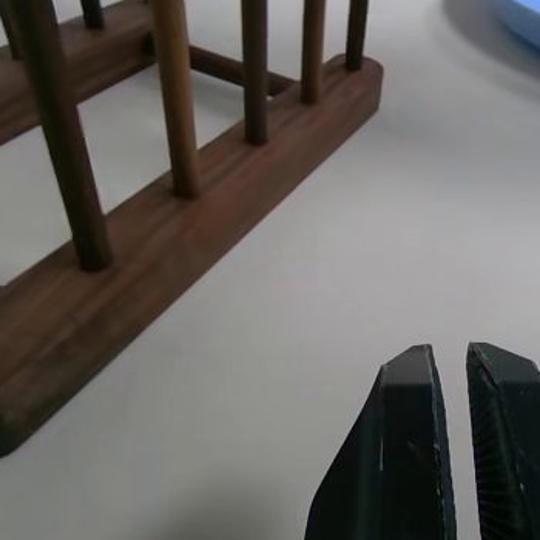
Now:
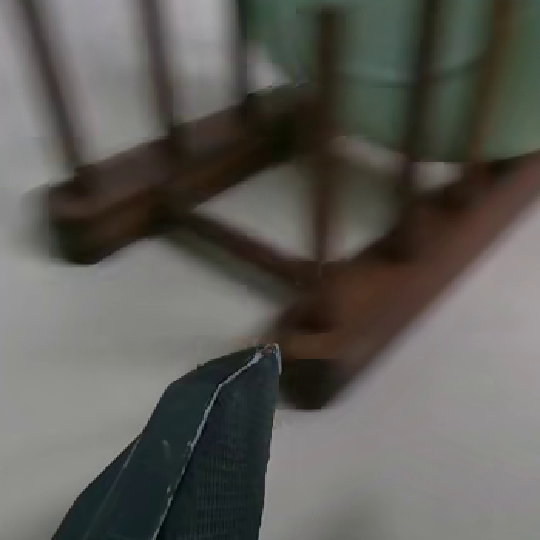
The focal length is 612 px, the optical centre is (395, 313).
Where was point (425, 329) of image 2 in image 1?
[148, 335]
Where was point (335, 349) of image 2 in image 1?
out of view
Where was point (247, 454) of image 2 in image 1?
on the gripper
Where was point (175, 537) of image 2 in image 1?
on the gripper
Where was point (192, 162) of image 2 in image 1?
out of view
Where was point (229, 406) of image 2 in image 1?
on the gripper
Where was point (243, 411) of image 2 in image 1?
on the gripper
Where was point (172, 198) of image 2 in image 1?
out of view
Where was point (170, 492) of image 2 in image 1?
on the gripper
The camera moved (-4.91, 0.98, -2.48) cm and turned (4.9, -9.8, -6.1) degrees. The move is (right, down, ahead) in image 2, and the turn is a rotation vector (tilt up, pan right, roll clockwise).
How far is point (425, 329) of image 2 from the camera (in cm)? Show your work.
Same point in image 1: (148, 335)
Lens distortion: small
Corrected for the turn = (148, 335) rotated by (-4.9, 9.8, 6.1) degrees = (258, 365)
Disparity in x = 258 − 425 = -167 px
Pixels from centre = 258 − 395 = -137 px
Depth = (focal length × move right − pixels from centre × move ahead) / disparity = (612 × (-4.91) − (-137) × (-2.48)) / (-167) = (-3004.92 − 339.76) / (-167) = -3344.68 / (-167) = 20.0 cm
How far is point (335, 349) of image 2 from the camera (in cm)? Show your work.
Same point in image 1: out of view, so can't triangulate
Depth by eye ≈ 16.2 cm
